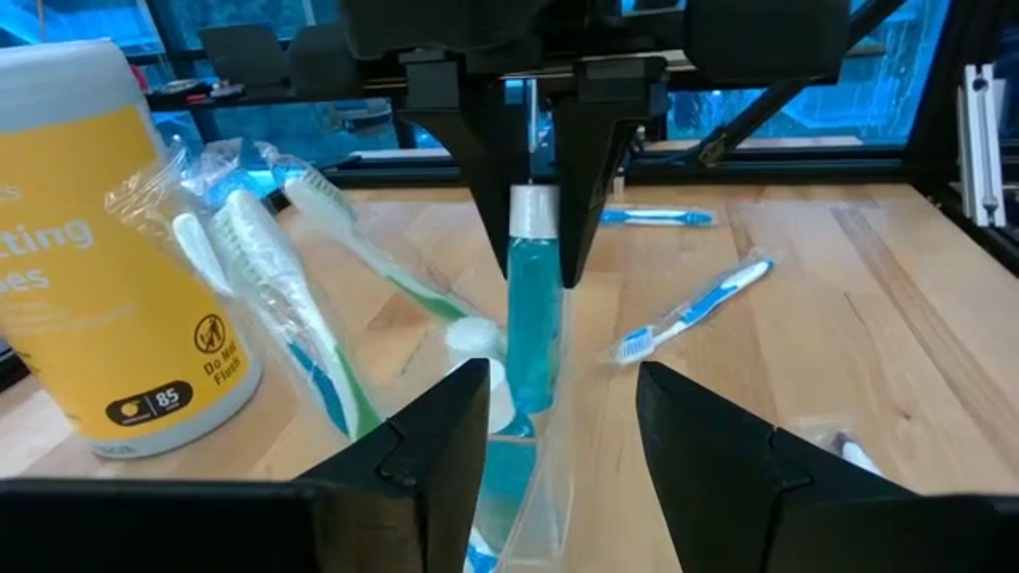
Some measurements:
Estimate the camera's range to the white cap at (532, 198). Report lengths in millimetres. 192
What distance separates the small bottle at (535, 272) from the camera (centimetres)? 19.7
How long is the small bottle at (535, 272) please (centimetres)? 9.0
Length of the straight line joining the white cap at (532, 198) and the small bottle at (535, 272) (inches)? 1.1
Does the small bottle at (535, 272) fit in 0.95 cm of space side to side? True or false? False.
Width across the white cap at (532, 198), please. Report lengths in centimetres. 1.7
